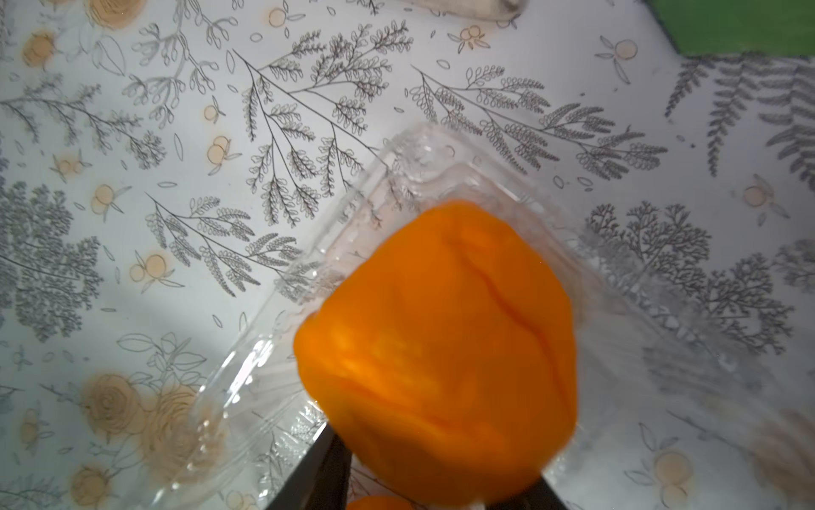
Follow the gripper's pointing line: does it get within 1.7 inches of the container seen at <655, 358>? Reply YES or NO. NO.
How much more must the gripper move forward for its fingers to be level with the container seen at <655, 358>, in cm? 2.2 centimeters.
